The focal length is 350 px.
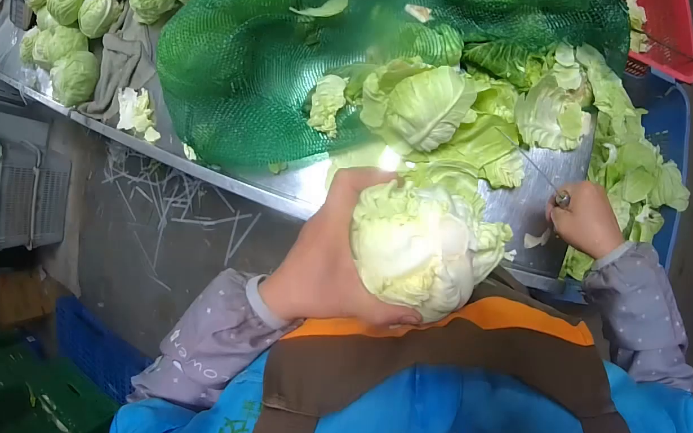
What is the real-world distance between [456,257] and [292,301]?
0.123 metres

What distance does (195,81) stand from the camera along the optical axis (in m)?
0.416

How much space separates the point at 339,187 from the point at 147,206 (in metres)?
1.624

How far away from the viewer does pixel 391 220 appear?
9.38 inches

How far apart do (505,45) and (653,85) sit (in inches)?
26.98

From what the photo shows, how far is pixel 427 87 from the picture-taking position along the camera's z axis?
40.1cm

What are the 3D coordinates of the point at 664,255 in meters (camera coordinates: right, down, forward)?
(0.793, 0.141, 0.597)

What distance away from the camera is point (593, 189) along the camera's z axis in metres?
0.307

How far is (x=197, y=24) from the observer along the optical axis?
0.385 m

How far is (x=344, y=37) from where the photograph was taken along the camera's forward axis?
0.487m

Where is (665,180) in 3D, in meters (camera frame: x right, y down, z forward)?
(0.795, -0.054, 0.590)

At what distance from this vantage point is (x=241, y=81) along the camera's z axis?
1.393ft

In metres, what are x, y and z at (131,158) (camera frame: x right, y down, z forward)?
(-1.144, -0.257, 1.557)

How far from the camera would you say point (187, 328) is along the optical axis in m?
0.251

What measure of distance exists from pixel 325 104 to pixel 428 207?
1.006 feet

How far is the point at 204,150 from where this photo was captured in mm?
496

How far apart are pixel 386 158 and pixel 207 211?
119.6cm

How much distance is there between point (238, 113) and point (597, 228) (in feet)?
1.538
